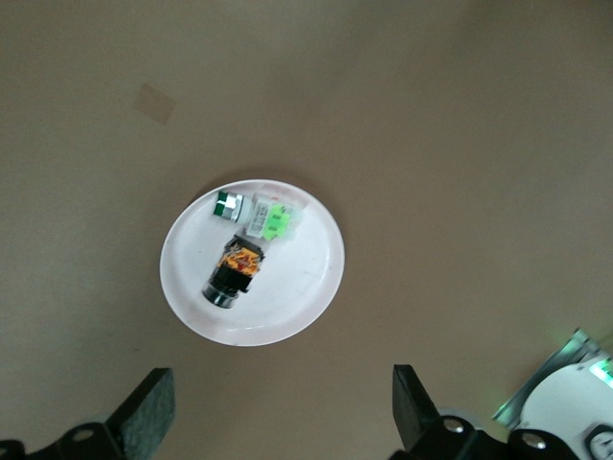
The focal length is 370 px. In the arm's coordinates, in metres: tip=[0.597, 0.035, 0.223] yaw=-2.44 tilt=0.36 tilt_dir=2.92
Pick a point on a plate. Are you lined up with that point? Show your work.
Plate: at (291, 287)
Spot straight below the gripper: (249, 225)
Error right in the picture ~ 0.042 m
Error up in the picture ~ -0.089 m
Picture right, in the arm's axes = (cos(yaw), sin(yaw)) = (cos(-2.44), sin(-2.44)) = (-0.764, -0.645)
Picture up, in the arm's axes = (-sin(yaw), cos(yaw)) = (0.645, -0.764)
Move = error right * picture right + error up * picture up = 0.042 * (-0.764, -0.645) + (-0.089) * (0.645, -0.764) = (-0.089, 0.041) m
Goal = tip + move = (0.597, 0.035) + (-0.089, 0.041) = (0.508, 0.076) m
Length of the move = sqrt((-0.089)**2 + 0.041**2) = 0.098 m
Lined up (within 0.02 m)? 0.098 >= 0.02, so no
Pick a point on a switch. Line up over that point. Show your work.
Switch: at (233, 273)
Spot straight below the gripper: (249, 225)
Error right in the picture ~ -0.020 m
Error up in the picture ~ -0.047 m
Picture right, in the arm's axes = (cos(yaw), sin(yaw)) = (cos(-2.44), sin(-2.44)) = (-0.764, -0.645)
Picture up, in the arm's axes = (-sin(yaw), cos(yaw)) = (0.645, -0.764)
Move = error right * picture right + error up * picture up = -0.020 * (-0.764, -0.645) + (-0.047) * (0.645, -0.764) = (-0.015, 0.049) m
Goal = tip + move = (0.597, 0.035) + (-0.015, 0.049) = (0.582, 0.084) m
Length of the move = sqrt((-0.015)**2 + 0.049**2) = 0.051 m
Lined up to begin with (within 0.02 m)? 0.051 >= 0.02, so no
